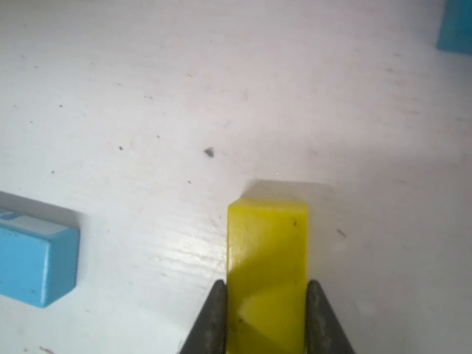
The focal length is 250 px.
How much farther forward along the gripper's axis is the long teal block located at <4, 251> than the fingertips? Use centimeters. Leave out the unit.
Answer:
1.4
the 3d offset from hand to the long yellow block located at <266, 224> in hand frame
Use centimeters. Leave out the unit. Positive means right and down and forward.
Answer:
(+0.0, -3.0, +0.2)
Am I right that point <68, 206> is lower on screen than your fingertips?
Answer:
no
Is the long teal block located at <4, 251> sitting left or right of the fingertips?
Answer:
left
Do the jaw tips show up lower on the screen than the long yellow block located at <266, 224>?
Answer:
yes
